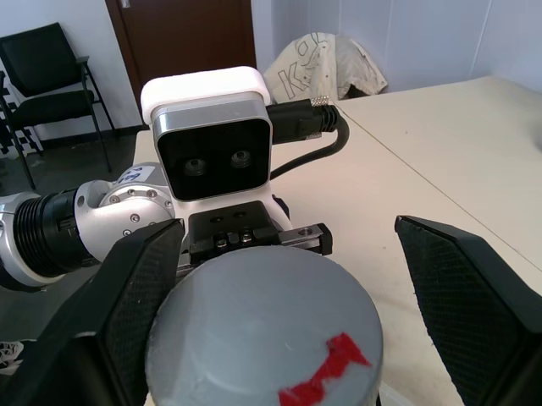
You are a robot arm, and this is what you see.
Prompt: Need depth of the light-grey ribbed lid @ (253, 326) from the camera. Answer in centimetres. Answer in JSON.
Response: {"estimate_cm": 7.0}

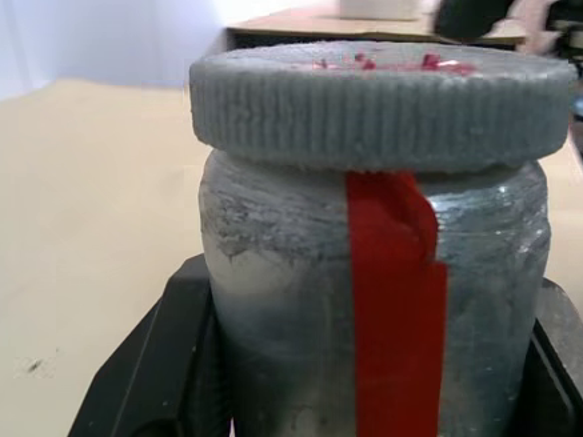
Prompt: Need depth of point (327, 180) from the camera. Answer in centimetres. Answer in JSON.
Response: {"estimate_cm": 5.8}

